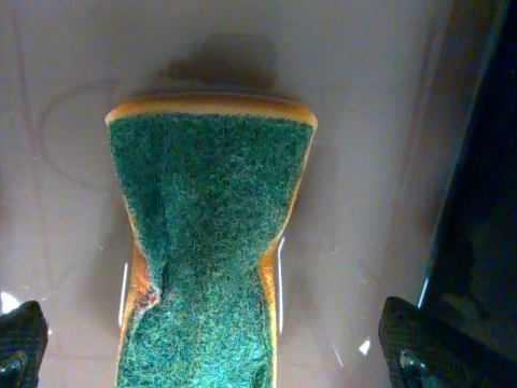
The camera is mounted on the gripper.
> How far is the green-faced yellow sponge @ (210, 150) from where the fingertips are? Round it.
approx. 5 centimeters
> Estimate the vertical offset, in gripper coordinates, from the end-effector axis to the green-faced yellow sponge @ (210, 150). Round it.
up 4 centimeters
